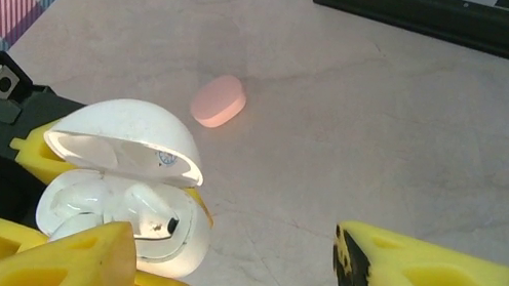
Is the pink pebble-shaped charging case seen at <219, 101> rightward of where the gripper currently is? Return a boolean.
false
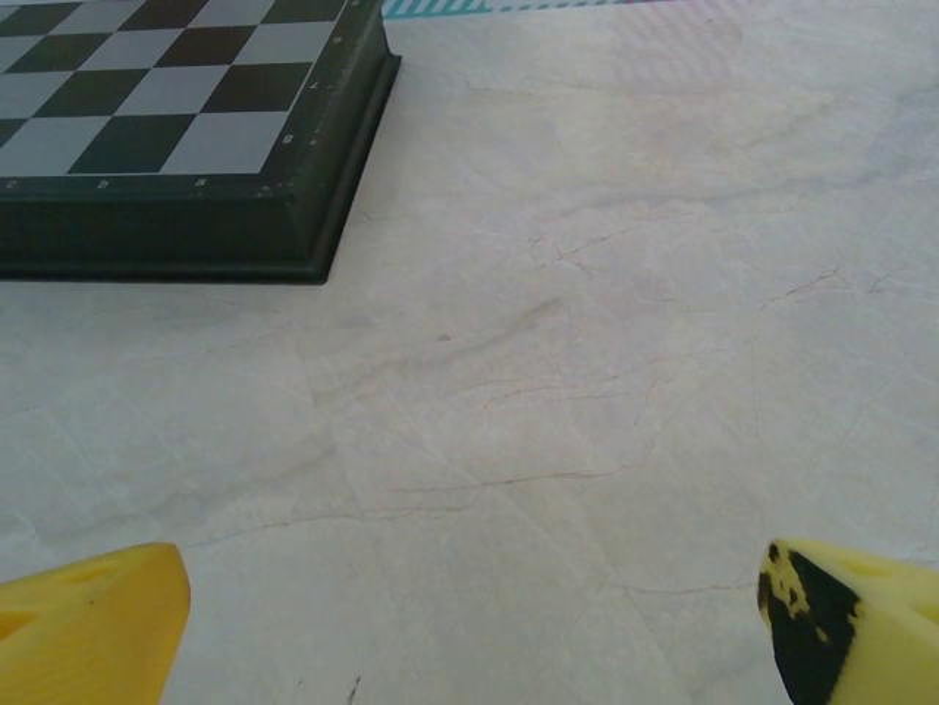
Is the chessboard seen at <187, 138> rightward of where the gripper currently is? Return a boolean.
false
